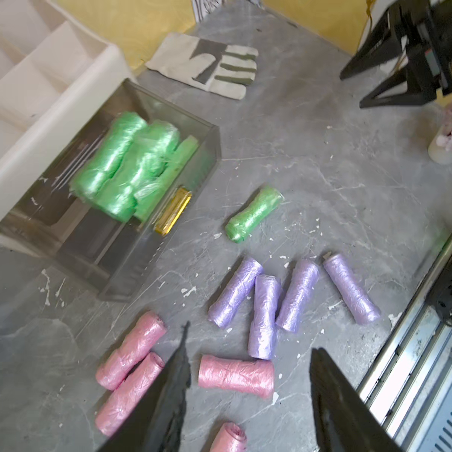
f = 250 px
Q1. Which side of the image would the pink roll located at <149, 330> move toward on its way to the lilac roll located at <365, 311>, the left or the right?
(A) left (B) right
A1. B

Q2. Would the green roll located at <240, 226> be close enough for the gripper fingertips to reach if they can move at most 20 centimetres in a straight line?
(A) Yes (B) No
A2. B

Q3. Does the green roll located at <240, 226> need to move down or up in the image so that it reaches the lilac roll located at <365, 311>?
(A) up (B) down
A3. B

Q4. To place the pink roll located at <149, 330> at the green roll located at <240, 226>, would a person move it down or up in the picture?
(A) up (B) down
A4. A

